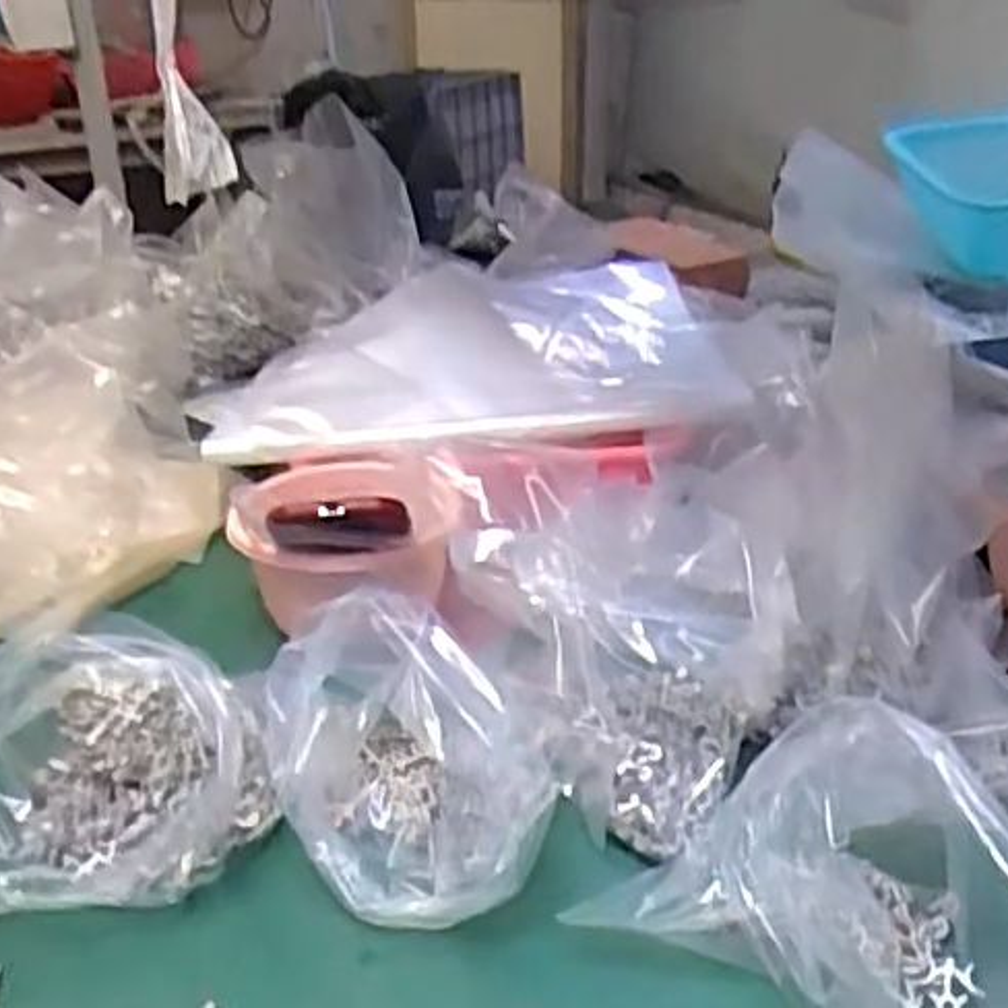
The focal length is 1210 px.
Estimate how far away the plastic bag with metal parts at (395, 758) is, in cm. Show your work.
Opposite edges: (284, 643), (510, 899)
Physical size ~ 17.0 cm
Size in pixels = sqrt((510 - 284)**2 + (899 - 643)**2) = 341 px
Distance from the camera = focal length * physical size / size in pixels = 1210 * 17.0 / 341 = 60.3 cm
